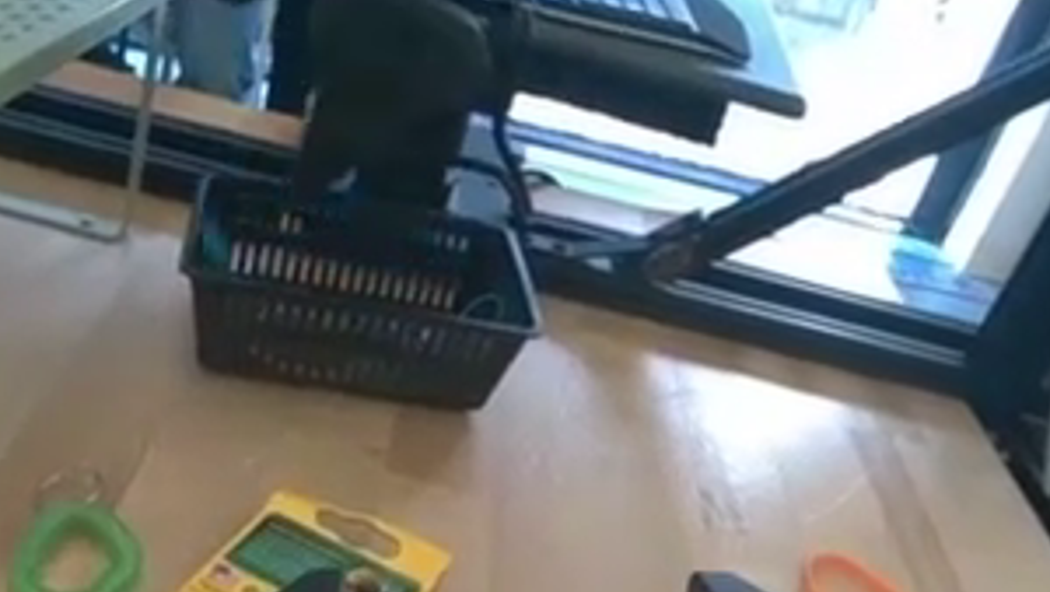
In the real world, how wide is the dark basket? Roughly is fine.
The physical width of the dark basket comes out to 15 centimeters.

Based on this photo, what's the distance between the yellow crayon box at (302, 537) and the dark basket at (372, 306)? Roughly is fine.
The segment joining the yellow crayon box at (302, 537) and the dark basket at (372, 306) has a length of 11 centimeters.

The dark basket and the yellow crayon box at (302, 537): which of them is farther from the lens?
Of the two, the dark basket and the yellow crayon box at (302, 537), the farther is the dark basket.

